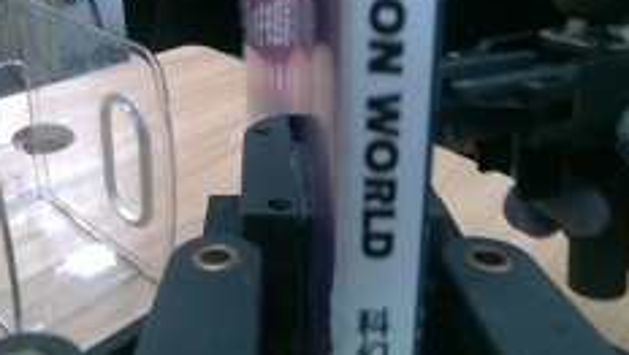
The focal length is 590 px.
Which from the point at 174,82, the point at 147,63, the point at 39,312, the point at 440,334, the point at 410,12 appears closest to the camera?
the point at 410,12

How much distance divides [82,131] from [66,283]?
0.292ft

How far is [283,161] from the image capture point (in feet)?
0.32

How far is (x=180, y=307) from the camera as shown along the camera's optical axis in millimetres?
65

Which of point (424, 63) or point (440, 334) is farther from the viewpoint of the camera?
point (440, 334)

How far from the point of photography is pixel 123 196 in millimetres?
334

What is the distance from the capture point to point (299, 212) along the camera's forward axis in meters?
0.08

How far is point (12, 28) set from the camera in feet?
1.10

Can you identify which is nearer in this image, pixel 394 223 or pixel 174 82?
pixel 394 223

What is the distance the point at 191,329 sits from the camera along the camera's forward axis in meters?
0.06

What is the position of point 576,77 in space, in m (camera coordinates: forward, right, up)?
(0.196, 0.084, 0.033)

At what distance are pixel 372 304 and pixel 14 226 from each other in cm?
36.5

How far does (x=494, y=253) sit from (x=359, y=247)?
2.7cm

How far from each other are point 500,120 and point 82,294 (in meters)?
0.25

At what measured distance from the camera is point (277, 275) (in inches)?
3.31

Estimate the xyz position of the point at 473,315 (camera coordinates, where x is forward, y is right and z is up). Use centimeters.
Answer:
(6.8, 1.7, -1.5)

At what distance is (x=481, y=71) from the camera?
24.2 cm

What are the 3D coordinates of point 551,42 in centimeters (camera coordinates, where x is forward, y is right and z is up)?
(24.6, 9.6, 5.6)

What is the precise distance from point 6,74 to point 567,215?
32.4 centimetres

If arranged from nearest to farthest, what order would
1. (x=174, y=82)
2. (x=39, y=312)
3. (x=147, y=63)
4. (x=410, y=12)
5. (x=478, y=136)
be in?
1. (x=410, y=12)
2. (x=478, y=136)
3. (x=147, y=63)
4. (x=39, y=312)
5. (x=174, y=82)

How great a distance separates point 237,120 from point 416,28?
1.592ft

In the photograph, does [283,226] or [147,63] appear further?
[147,63]

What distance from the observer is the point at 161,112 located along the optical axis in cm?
27.9
